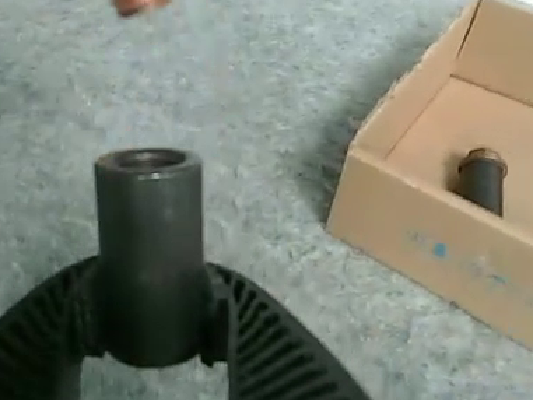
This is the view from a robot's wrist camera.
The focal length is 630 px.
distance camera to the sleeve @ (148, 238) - 10.8 centimeters
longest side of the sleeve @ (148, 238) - 4.0 centimeters
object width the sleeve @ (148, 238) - 1.9 centimeters
